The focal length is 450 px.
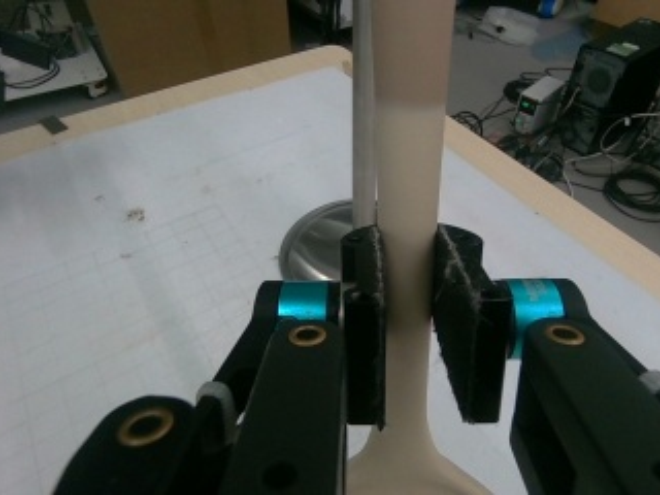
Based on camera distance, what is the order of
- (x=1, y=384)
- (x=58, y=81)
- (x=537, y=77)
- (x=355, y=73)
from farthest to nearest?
(x=537, y=77) > (x=58, y=81) > (x=1, y=384) > (x=355, y=73)

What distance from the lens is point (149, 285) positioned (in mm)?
396

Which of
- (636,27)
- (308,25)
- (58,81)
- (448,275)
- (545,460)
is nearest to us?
(545,460)

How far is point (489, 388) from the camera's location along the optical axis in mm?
78

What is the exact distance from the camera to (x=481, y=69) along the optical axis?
6.877 ft

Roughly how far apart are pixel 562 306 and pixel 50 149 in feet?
1.992

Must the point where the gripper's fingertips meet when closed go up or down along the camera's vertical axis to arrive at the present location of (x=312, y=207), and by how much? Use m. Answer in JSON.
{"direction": "up", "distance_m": 0.047}

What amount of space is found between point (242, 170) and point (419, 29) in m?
0.442

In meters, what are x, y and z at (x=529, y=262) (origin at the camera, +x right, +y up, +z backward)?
(0.181, -0.014, -0.395)

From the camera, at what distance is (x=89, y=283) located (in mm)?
400

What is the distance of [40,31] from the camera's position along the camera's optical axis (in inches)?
78.18

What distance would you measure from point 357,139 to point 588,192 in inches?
56.20

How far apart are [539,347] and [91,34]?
8.476 feet

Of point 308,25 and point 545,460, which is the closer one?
point 545,460

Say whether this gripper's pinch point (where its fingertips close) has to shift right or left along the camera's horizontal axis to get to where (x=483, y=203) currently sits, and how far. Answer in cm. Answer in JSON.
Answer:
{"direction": "right", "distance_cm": 14.2}

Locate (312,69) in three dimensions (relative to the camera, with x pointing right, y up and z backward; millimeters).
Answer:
(-26, 283, -712)

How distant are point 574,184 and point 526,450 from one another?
5.402 feet

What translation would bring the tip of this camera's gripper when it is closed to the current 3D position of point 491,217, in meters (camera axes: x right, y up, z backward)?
(0.145, 0.036, -0.325)

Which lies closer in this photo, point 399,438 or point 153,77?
point 399,438

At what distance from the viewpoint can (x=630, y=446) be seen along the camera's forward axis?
46mm

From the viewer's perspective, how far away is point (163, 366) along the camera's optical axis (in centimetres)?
34.2

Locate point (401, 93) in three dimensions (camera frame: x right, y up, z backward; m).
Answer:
(0.013, 0.029, -0.083)

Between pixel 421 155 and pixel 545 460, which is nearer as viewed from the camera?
pixel 545 460

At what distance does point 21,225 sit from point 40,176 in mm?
81

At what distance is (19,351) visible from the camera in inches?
14.03

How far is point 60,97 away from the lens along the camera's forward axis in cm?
197.2

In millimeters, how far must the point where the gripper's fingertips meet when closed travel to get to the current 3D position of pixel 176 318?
298
